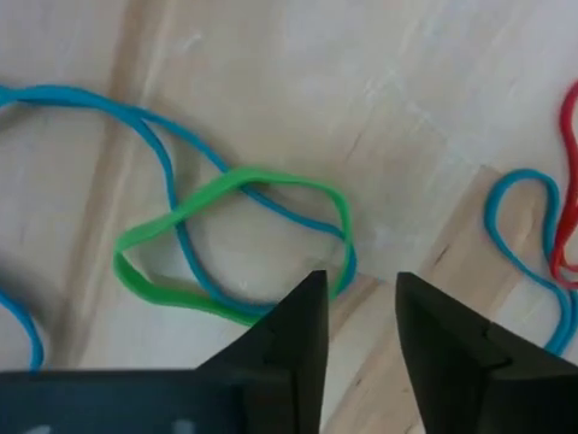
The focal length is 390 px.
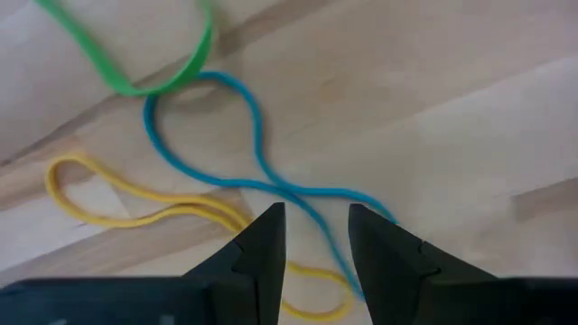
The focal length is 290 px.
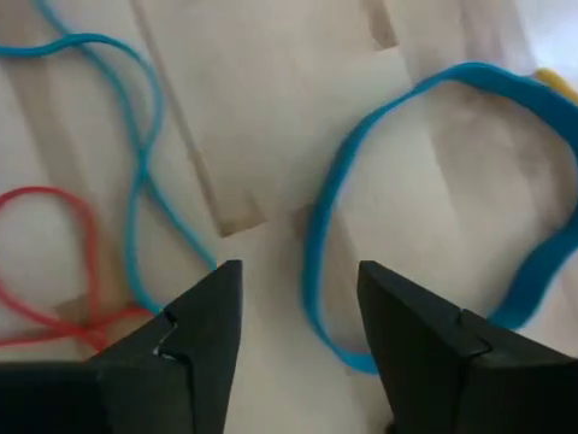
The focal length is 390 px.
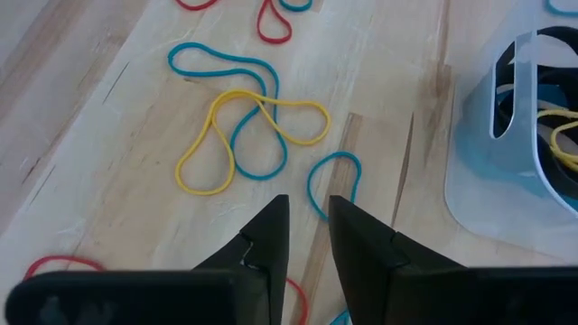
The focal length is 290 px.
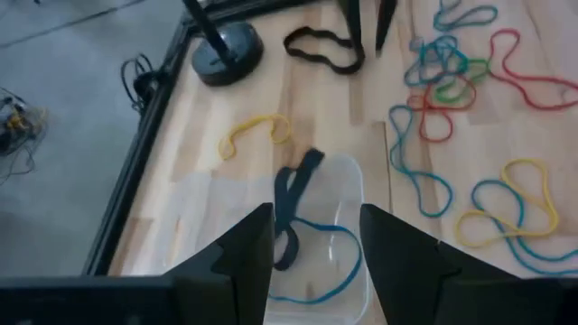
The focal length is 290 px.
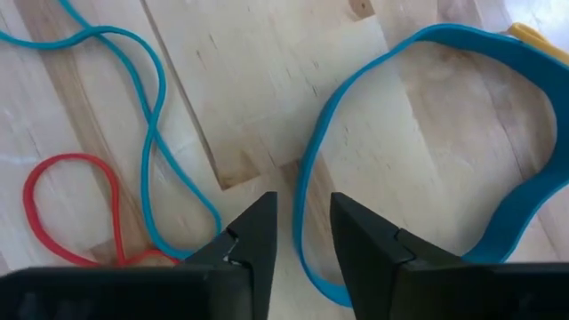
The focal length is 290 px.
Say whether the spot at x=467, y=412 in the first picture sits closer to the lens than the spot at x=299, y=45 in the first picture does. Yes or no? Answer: Yes
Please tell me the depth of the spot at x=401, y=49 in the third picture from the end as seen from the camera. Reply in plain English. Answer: Roughly 22.6 centimetres from the viewpoint.
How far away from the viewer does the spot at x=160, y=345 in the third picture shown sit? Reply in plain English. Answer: Estimated at 6.0 centimetres.
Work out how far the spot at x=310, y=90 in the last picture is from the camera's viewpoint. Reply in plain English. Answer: Estimated at 12.0 centimetres.
